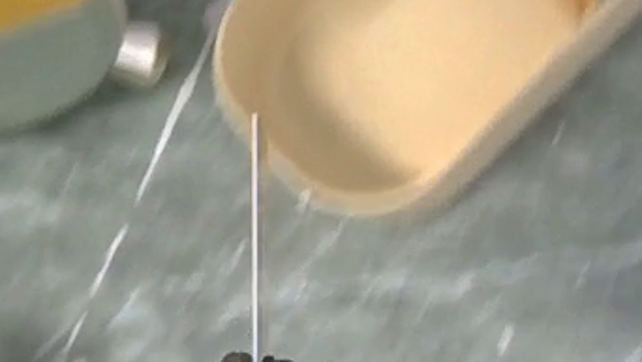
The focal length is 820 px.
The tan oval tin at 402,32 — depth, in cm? 31.4 cm.
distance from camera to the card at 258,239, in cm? 32.1 cm.
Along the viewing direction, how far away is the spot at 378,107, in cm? 31.2 cm.
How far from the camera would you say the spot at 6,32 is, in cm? 26.5 cm.
